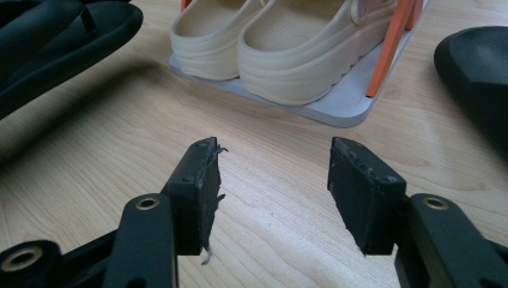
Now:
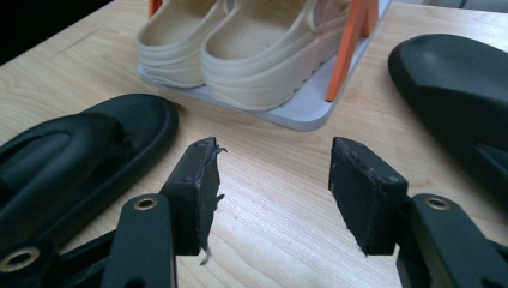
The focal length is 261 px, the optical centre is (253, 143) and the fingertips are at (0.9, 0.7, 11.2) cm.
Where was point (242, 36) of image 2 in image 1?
[278, 28]
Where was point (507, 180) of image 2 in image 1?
out of view
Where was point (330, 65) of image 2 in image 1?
[370, 59]
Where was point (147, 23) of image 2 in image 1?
[182, 14]
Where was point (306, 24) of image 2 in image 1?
[349, 15]
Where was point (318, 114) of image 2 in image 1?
[357, 110]
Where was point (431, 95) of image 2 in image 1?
[488, 92]
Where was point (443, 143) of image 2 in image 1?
[501, 144]
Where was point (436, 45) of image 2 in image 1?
[490, 38]
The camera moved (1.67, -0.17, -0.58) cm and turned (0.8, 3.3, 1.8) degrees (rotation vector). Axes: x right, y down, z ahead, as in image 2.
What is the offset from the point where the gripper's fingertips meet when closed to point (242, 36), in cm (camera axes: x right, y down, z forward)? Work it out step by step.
Match in image 1: (278, 28)
Lens distortion: small
Without the rotation = (278, 28) rotated by (-0.8, -3.3, -1.8) degrees = (259, 32)
Disparity in x = 259 - 242 = 17 px
Pixels from centre = 259 - 253 = 6 px
Depth = (focal length · move right - pixels from centre · move ahead) / disparity = (261 · 1.67 - 6 · (-0.58)) / 17 = (435.87 - (-3.48)) / 17 = 439.35 / 17 = 25.8 cm
Right of the camera = (x - centre x) · depth / focal length = (242 - 253) · 25.8 / 261 = -1.1 cm
Down from the camera = (y - centre y) · depth / focal length = (36 - 143) · 25.8 / 261 = -10.6 cm
Offset = (right, down, depth) - fingertips = (-1.1, -10.6, 25.8) - (0.9, 0.7, 11.2) = (-2.0, -11.3, 14.6) cm
Between the fingers? no
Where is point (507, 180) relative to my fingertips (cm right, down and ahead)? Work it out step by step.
Match in image 1: out of view, so can't triangulate
Depth ≈ 15.1 cm
Right of the camera = (x - centre x) · depth / focal length = (507 - 253) · 15.1 / 261 = 14.7 cm
Down from the camera = (y - centre y) · depth / focal length = (180 - 143) · 15.1 / 261 = 2.1 cm
Offset = (right, down, depth) - fingertips = (14.7, 2.1, 15.1) - (0.9, 0.7, 11.2) = (13.8, 1.4, 3.9) cm
Between the fingers? no
